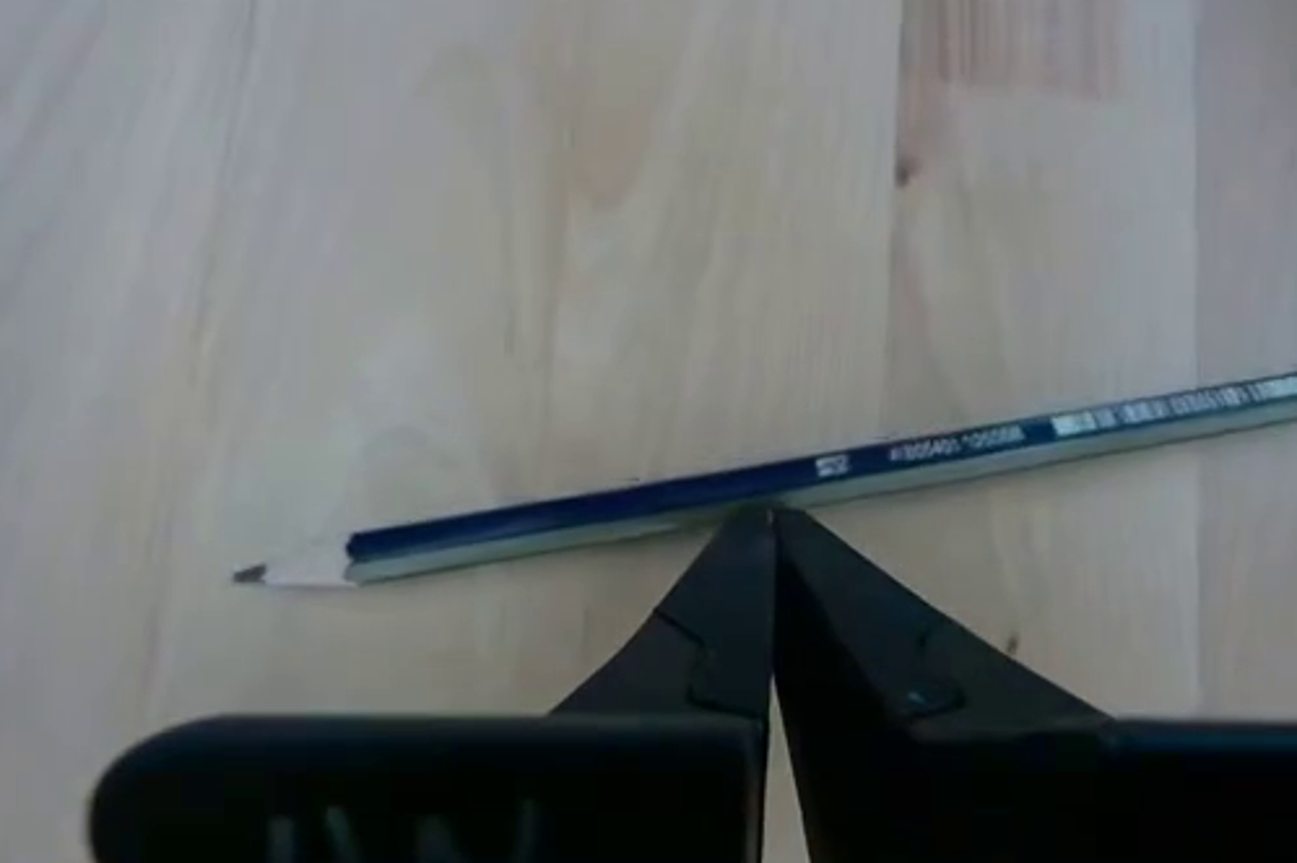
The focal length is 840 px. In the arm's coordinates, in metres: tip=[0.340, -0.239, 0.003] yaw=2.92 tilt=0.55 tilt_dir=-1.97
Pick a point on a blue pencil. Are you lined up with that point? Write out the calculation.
Blue pencil: pixel (851, 482)
Going straight down, the gripper lands at: (758, 564)
Error right in the image ≈ 0.012 m
Error up in the image ≈ 0.011 m
Image right, in the arm's axes = (cos(yaw), sin(yaw)) = (cos(2.92), sin(2.92)) = (-0.976, 0.220)
Image up, in the arm's axes = (-sin(yaw), cos(yaw)) = (-0.220, -0.976)
Move = error right * image right + error up * image up = 0.012 * (-0.976, 0.220) + 0.011 * (-0.220, -0.976) = (-0.014, -0.008) m
Goal = tip + move = (0.340, -0.239) + (-0.014, -0.008) = (0.326, -0.247) m
Distance to move = sqrt((-0.014)^2 + (-0.008)^2) = 0.016 m
Lined up (within 0.02 m)? 0.016 < 0.02, so yes
